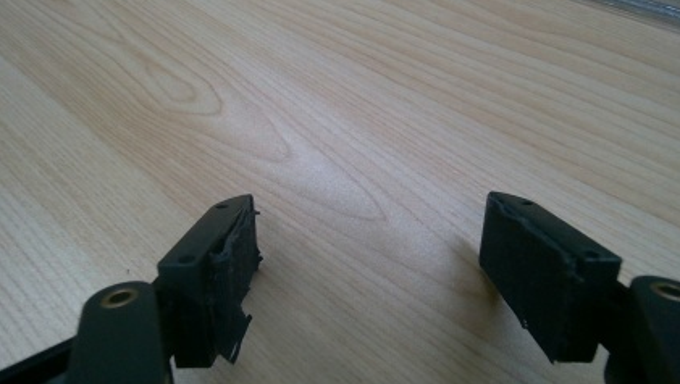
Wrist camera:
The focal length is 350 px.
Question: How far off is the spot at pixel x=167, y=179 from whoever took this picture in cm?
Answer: 12.1 cm

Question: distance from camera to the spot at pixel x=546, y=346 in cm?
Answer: 6.8 cm

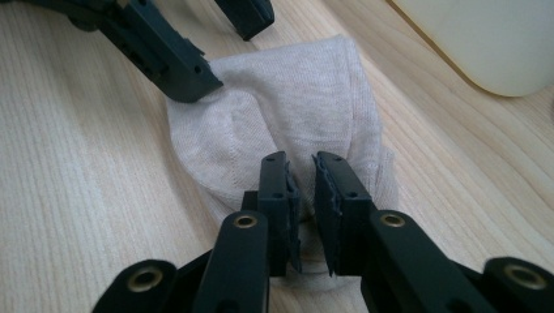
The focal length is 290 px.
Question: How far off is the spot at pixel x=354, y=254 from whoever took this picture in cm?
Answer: 7.2 cm

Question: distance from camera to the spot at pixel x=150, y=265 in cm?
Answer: 5.6 cm

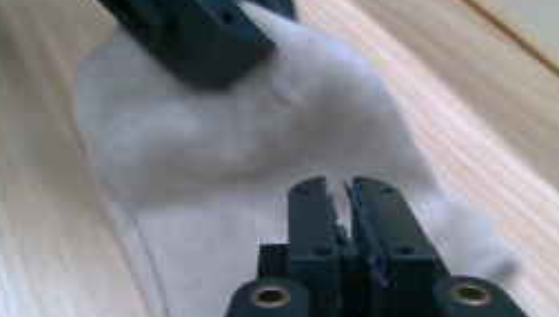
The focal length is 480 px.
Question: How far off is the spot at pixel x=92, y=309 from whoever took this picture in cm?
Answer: 12.5 cm

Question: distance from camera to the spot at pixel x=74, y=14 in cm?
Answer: 19.6 cm

